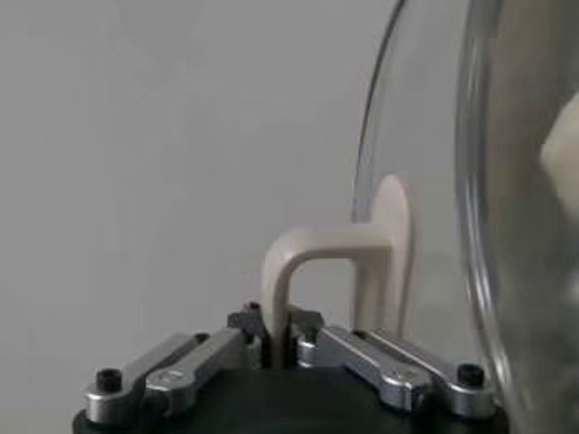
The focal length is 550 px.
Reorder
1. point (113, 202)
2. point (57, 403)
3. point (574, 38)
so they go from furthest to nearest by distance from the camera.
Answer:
point (57, 403), point (113, 202), point (574, 38)

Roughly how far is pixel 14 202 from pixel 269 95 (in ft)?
0.876

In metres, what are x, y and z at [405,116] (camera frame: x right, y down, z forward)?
(0.101, -0.089, 0.487)

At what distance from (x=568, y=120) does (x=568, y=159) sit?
2.1 cm

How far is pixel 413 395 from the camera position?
0.156 metres

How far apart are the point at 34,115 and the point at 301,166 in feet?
0.835

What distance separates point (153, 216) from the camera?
50.9 centimetres

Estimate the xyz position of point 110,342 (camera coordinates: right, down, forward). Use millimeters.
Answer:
(-180, 125, 537)

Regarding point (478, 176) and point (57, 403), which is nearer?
point (478, 176)

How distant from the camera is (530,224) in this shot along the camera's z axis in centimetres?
31.2

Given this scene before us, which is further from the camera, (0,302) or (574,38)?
(0,302)

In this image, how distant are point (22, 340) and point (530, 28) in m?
0.518

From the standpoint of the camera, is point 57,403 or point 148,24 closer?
point 148,24

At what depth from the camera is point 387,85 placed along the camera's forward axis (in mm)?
482

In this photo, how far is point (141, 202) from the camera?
506 mm

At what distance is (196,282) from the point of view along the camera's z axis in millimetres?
524

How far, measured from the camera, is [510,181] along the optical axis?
1.030ft

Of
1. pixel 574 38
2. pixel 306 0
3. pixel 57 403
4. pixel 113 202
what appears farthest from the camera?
pixel 57 403

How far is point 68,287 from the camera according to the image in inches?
20.66

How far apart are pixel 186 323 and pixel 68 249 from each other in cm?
13.6

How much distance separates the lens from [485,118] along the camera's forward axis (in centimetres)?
31.5

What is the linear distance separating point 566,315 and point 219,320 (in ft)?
1.042

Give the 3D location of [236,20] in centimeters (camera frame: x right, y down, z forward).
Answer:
(-4.7, -17.3, 47.1)
